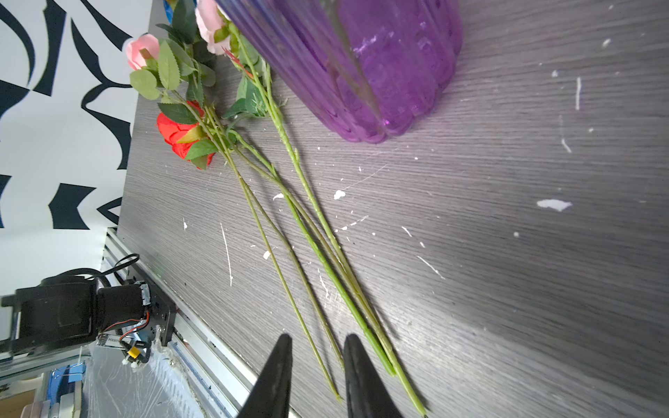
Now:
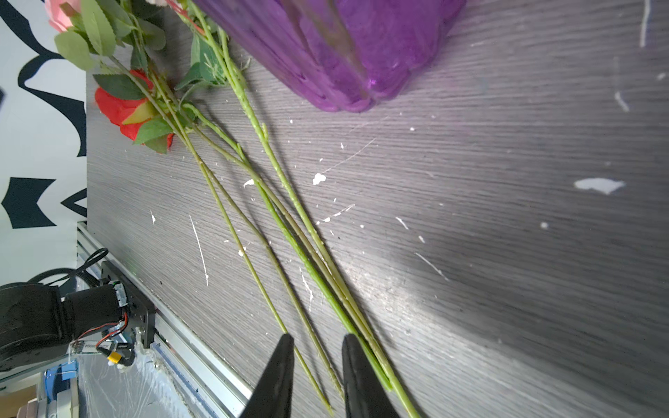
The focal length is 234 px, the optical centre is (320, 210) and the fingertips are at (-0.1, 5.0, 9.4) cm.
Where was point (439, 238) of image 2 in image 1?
[436, 243]
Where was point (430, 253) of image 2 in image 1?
[429, 256]
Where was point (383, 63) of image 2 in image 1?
[395, 108]
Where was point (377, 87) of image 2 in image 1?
[390, 126]
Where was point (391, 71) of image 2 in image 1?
[400, 115]
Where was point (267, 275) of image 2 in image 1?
[288, 276]
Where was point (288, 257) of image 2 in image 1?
[308, 260]
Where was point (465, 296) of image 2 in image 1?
[456, 291]
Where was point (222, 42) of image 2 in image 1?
[267, 84]
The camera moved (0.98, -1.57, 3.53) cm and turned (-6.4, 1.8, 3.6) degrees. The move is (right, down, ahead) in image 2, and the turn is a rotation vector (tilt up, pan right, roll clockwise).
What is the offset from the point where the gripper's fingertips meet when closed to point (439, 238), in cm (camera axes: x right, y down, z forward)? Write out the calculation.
Same point in image 1: (436, 243)
Lens distortion: small
With the camera's turn undone = (436, 243) rotated by (6.4, -1.8, -3.6) degrees = (427, 209)
Parallax in y = 209 − 238 = -29 px
Pixels from centre = 209 − 210 = -1 px
Depth = (focal length × move down − pixels from centre × move ahead) ÷ parallax = (234 × (-1.57) − (-1) × 3.53) ÷ (-29) = (-367.38 − (-3.53)) ÷ (-29) = -363.85 ÷ (-29) = 12.5 cm
Right of the camera = (x − centre x) × depth ÷ focal length = (439 − 320) × 12.5 ÷ 234 = 6.4 cm
Down from the camera = (y − centre y) × depth ÷ focal length = (238 − 210) × 12.5 ÷ 234 = 1.5 cm
From the fingertips = (right, down, depth) − fingertips = (6.4, 1.5, 12.5) − (-0.1, 5.0, 9.4) = (6.5, -3.5, 3.1) cm
Between the fingers? no
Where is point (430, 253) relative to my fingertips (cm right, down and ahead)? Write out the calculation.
Same point in image 1: (429, 256)
Lens distortion: small
With the camera's turn undone = (429, 256) rotated by (6.4, -1.8, -3.6) degrees = (421, 222)
Parallax in y = 222 − 253 = -31 px
Pixels from centre = 222 − 210 = 12 px
Depth = (focal length × move down − pixels from centre × move ahead) ÷ parallax = (234 × (-1.57) − 12 × 3.53) ÷ (-31) = (-367.38 − 42.36) ÷ (-31) = -409.74 ÷ (-31) = 13.2 cm
Right of the camera ≈ 6.3 cm
Down from the camera ≈ 2.3 cm
From the fingertips = (right, down, depth) − fingertips = (6.3, 2.3, 13.2) − (-0.1, 5.0, 9.4) = (6.4, -2.7, 3.8) cm
Between the fingers? no
